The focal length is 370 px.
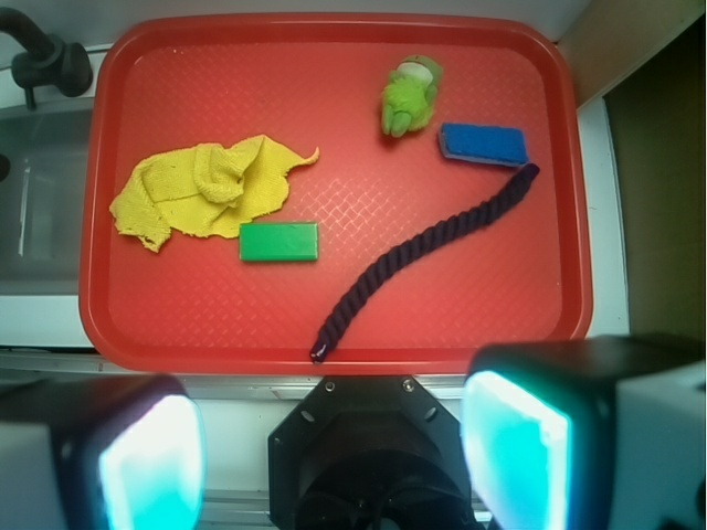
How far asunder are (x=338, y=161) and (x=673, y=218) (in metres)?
0.260

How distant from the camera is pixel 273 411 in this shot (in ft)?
0.938

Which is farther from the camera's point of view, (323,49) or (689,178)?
(323,49)

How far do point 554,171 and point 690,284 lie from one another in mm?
132

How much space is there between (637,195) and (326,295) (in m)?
0.271

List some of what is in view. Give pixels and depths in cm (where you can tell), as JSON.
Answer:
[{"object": "green block", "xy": [278, 241], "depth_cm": 28.2}, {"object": "blue sponge", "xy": [483, 144], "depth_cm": 28.5}, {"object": "crumpled yellow cloth", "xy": [199, 188], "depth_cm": 27.0}, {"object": "fuzzy yellow-green plush toy", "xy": [410, 96], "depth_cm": 26.4}, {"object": "red tray", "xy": [199, 310], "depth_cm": 29.1}, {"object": "dark braided rope", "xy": [425, 247]}]

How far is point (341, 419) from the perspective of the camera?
26.1 centimetres

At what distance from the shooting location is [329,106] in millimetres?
302

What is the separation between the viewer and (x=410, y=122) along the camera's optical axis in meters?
0.270

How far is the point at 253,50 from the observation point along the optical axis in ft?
1.003

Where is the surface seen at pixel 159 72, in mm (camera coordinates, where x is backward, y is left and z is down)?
(-304, 153, -172)

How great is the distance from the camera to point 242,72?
0.304m

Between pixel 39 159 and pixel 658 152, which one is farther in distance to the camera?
pixel 39 159

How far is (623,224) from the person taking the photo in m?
0.299

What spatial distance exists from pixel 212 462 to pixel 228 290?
0.137m

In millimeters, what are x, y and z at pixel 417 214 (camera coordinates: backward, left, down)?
(-294, -66, -45)

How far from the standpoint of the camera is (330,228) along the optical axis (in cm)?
29.4
